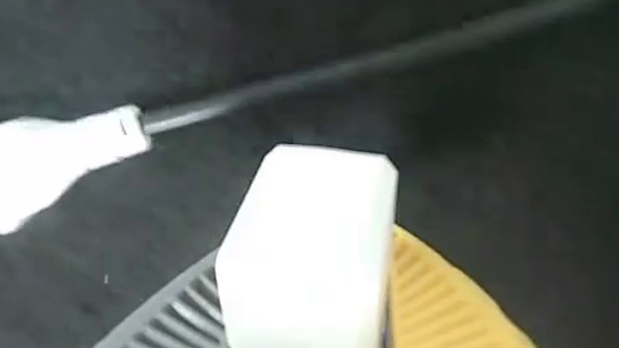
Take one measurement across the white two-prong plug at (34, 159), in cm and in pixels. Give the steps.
Actual span ≈ 2.1 cm
Opposite edges: (10, 120), (58, 199)
Span in the image = √((58 - 10)² + (199 - 120)²) = 92 px
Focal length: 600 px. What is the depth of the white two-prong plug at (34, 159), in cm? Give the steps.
Distance from the camera = focal length × actual span / span in the image = 600 × 2.1 / 92 = 13.7 cm
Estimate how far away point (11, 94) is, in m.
0.142
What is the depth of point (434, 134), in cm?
14.1
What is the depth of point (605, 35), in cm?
13.0
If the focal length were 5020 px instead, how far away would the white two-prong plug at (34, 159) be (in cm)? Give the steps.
Distance from the camera = focal length × actual span / span in the image = 5020 × 2.1 / 92 = 114.6 cm
